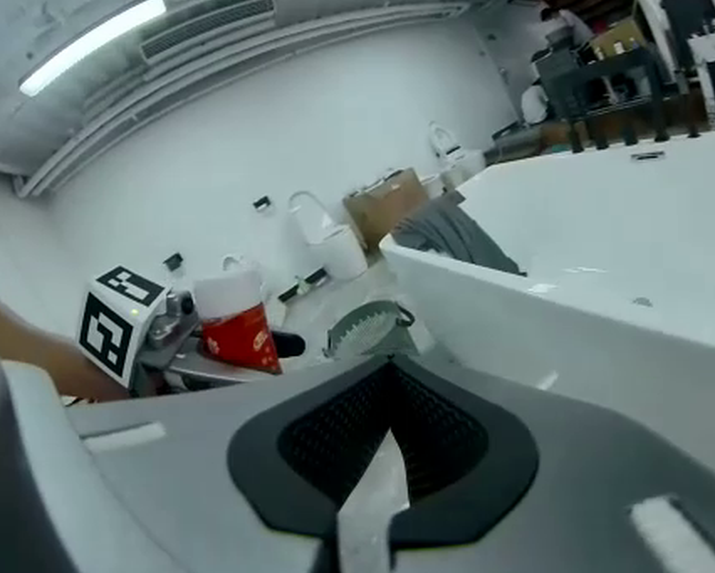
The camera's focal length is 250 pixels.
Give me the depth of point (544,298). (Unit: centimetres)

around 32 centimetres

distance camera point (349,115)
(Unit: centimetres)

around 245 centimetres

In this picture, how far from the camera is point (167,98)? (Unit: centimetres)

around 183 centimetres

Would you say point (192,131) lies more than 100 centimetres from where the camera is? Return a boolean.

true

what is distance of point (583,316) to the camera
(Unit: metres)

around 0.27 metres

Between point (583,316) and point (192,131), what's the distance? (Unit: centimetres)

around 314 centimetres

